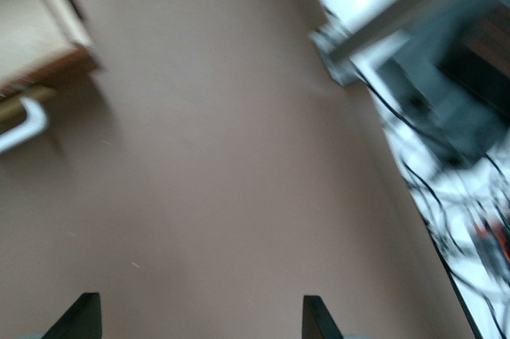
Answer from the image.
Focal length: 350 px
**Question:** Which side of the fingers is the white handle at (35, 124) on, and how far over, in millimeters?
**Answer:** 187 millimetres to the left

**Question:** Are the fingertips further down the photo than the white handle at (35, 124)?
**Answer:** yes

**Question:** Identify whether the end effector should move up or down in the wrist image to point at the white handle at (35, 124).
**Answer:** up

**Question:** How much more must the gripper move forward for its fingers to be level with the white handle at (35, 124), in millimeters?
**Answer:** around 203 millimetres

